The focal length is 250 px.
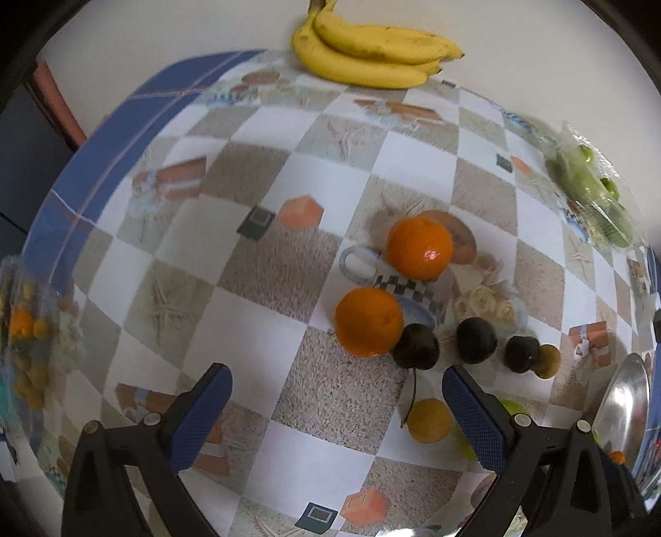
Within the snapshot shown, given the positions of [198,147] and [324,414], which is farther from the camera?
[198,147]

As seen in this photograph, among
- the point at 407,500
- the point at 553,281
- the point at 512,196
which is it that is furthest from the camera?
the point at 512,196

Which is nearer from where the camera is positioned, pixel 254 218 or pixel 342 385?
pixel 342 385

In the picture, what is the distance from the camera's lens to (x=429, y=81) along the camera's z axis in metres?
0.241

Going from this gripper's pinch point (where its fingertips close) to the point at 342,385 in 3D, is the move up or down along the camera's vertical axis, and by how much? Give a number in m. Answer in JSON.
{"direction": "down", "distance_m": 0.020}

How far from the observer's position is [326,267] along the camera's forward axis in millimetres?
160

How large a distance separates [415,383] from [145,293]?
197 millimetres

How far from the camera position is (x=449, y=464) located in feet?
0.410

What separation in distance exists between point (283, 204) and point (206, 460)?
0.184m

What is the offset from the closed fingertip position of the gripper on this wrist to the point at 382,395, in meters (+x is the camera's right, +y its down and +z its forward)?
(0.028, 0.027, 0.008)

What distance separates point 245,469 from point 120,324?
14.1 centimetres

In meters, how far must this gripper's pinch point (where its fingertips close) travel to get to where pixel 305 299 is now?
0.041

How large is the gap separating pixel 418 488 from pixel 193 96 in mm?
469

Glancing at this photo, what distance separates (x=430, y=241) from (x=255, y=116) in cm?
21.1

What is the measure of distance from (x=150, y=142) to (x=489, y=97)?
460mm

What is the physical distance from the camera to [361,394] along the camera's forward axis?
0.139 meters

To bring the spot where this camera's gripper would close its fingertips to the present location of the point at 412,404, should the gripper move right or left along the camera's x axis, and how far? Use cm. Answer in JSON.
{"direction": "right", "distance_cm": 4.6}

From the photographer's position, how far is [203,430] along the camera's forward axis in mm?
73

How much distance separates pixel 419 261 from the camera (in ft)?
0.439

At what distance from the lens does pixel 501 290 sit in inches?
6.26

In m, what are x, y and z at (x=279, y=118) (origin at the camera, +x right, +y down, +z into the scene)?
(-0.053, -0.165, 0.199)

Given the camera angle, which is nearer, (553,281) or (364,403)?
(364,403)

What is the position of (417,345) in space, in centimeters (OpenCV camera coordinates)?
(4.5, 3.0, 13.0)

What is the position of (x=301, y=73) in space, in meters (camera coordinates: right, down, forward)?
(-0.043, -0.277, 0.233)

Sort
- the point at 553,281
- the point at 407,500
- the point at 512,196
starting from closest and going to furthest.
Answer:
the point at 407,500 → the point at 553,281 → the point at 512,196

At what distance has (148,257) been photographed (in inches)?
6.23

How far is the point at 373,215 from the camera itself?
17.1 centimetres
